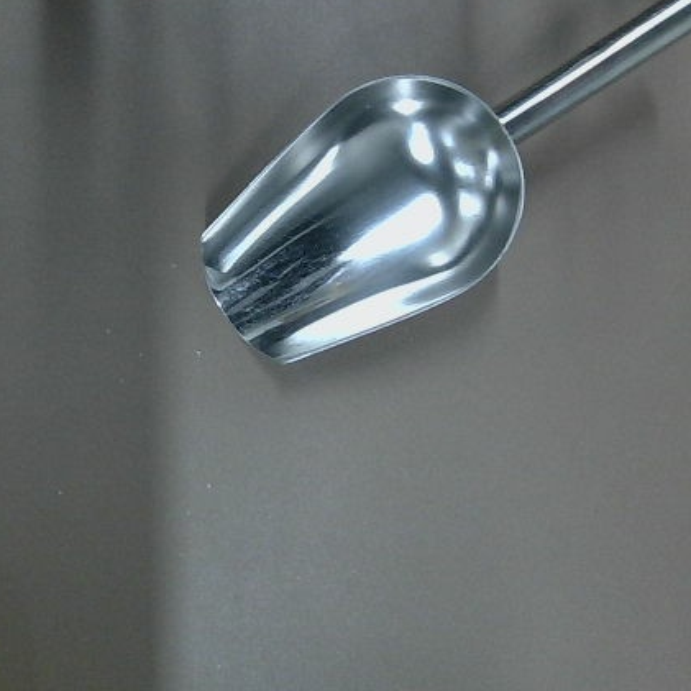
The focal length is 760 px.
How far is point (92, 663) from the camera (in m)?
0.359
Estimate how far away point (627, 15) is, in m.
0.360
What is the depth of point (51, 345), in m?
0.357
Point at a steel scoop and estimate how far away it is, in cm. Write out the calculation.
Pixel: (371, 215)
Edges: (394, 78), (520, 219)
Size in pixels = √((520 − 394)² + (219 − 78)²) = 189 px
True size ≈ 8.0 cm
Depth = focal length × true size ÷ size in pixels = 760 × 8.0 ÷ 189 = 32.2 cm
